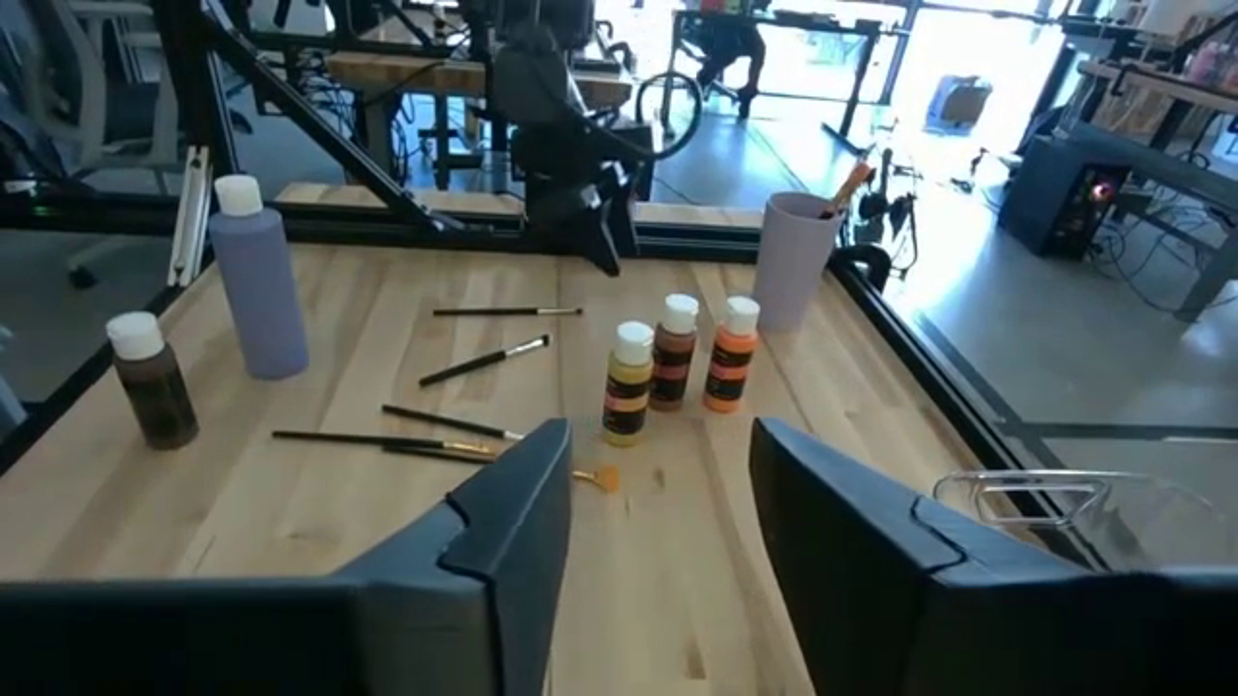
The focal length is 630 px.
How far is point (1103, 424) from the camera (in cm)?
200.0
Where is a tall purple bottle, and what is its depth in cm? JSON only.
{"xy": [246, 225], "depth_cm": 45.5}
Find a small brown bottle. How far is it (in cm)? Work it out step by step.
Pixel: (147, 370)
Edge pixels: (123, 313), (180, 445)
Size in the image = sqrt((180 - 123)^2 + (445 - 313)^2) = 144 px
Actual size: about 10.0 cm
Depth = focal length * actual size / size in the image = 630 * 10.0 / 144 = 43.8 cm
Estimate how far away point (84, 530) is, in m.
0.39
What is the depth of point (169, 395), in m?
0.43
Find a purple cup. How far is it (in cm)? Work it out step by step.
Pixel: (797, 234)
Edge pixels: (780, 331), (807, 194)
Size in the image = sqrt((807 - 780)^2 + (331 - 194)^2) = 140 px
Actual size: about 14.3 cm
Depth = focal length * actual size / size in the image = 630 * 14.3 / 140 = 64.3 cm
